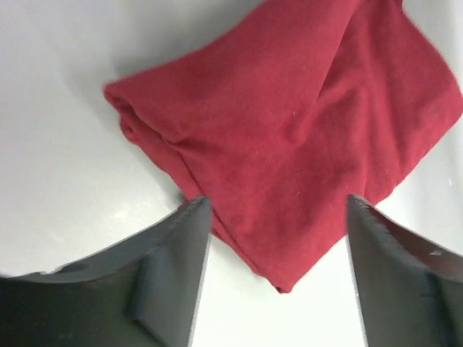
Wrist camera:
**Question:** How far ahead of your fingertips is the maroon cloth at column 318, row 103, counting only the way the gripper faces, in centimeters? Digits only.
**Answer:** 10.1

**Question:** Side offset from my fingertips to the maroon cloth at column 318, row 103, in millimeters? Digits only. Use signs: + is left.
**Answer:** -28

